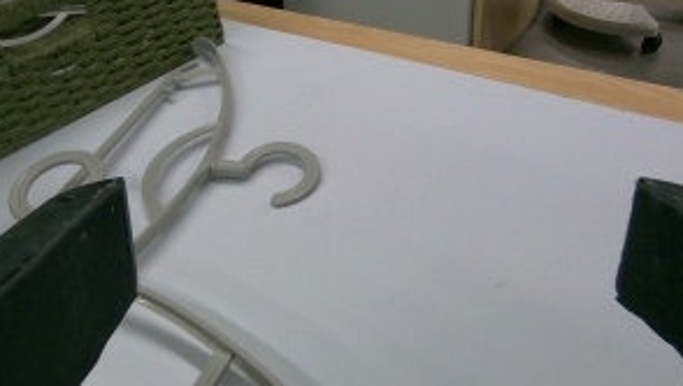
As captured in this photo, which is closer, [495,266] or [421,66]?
[495,266]

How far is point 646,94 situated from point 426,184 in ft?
0.799

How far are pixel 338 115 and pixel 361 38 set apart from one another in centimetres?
18.0

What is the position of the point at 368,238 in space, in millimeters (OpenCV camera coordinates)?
(17, 29, 326)

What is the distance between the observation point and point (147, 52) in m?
0.507

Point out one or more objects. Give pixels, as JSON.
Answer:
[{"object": "hanger hook", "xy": [286, 173]}]

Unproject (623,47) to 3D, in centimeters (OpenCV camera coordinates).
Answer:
(97.4, -50.1, 173.0)

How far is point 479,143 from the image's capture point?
39.2 centimetres

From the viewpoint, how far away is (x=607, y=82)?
0.470 meters

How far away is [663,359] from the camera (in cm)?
24.8

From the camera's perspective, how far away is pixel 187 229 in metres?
0.346

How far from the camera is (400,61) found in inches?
20.02

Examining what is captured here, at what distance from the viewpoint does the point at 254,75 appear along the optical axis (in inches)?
20.16

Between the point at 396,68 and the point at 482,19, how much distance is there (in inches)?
45.68

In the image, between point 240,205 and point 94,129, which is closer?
point 240,205

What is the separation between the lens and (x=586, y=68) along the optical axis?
5.403 ft

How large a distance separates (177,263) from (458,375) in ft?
0.594

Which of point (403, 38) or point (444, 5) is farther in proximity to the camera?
point (444, 5)
